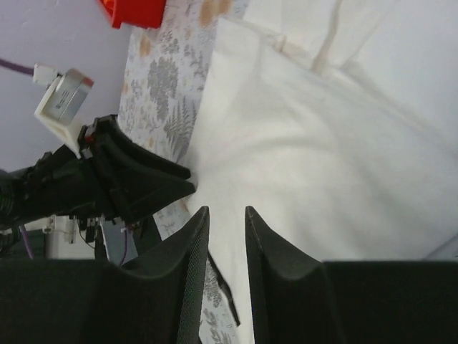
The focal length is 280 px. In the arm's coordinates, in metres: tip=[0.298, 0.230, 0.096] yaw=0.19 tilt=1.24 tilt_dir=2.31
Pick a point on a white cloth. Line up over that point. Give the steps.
White cloth: at (348, 171)
Going straight down, the gripper lands at: (326, 207)
Gap right in the picture ≈ 0.019 m
Gap up in the picture ≈ 0.024 m
Picture right, in the arm's axes = (cos(yaw), sin(yaw)) = (cos(0.19), sin(0.19)) = (0.982, 0.189)
Picture up, in the arm's axes = (-sin(yaw), cos(yaw)) = (-0.189, 0.982)
Move = gap right * picture right + gap up * picture up = 0.019 * (0.982, 0.189) + 0.024 * (-0.189, 0.982) = (0.014, 0.027) m
Target = tip + move = (0.298, 0.230) + (0.014, 0.027) = (0.312, 0.257) m
Distance to move = sqrt(0.014^2 + 0.027^2) = 0.030 m
Lined up before moving (within 0.02 m)? 0.030 >= 0.02, so no
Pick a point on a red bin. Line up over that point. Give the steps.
Red bin: at (144, 13)
Going straight down, the gripper lands at: (326, 207)
Gap right in the picture ≈ -0.312 m
Gap up in the picture ≈ 0.300 m
Picture right, in the arm's axes = (cos(yaw), sin(yaw)) = (cos(0.19), sin(0.19)) = (0.982, 0.189)
Picture up, in the arm's axes = (-sin(yaw), cos(yaw)) = (-0.189, 0.982)
Move = gap right * picture right + gap up * picture up = -0.312 * (0.982, 0.189) + 0.300 * (-0.189, 0.982) = (-0.363, 0.236) m
Target = tip + move = (0.298, 0.230) + (-0.363, 0.236) = (-0.065, 0.466) m
Distance to move = sqrt((-0.363)^2 + 0.236^2) = 0.433 m
Lined up before moving (within 0.02 m)? 0.433 >= 0.02, so no
